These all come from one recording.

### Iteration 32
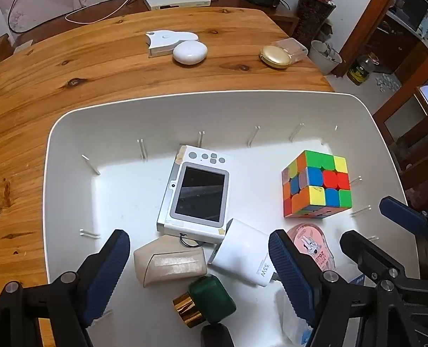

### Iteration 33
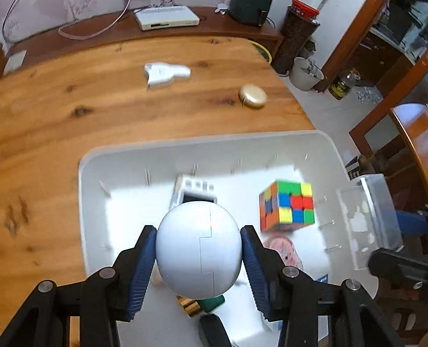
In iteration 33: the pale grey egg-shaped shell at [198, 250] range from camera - 3.9 inches
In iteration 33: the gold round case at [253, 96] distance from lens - 14.6 inches
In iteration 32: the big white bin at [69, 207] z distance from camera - 5.5 inches
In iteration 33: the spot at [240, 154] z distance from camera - 10.3 inches
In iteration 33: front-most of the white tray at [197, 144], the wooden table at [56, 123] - the white tray
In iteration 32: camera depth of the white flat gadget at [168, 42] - 10.9 inches
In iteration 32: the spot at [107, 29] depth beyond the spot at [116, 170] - 3.9 inches
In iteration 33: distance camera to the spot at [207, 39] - 18.0 inches
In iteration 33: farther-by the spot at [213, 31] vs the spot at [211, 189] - 28.9 inches
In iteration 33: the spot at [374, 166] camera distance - 43.7 inches
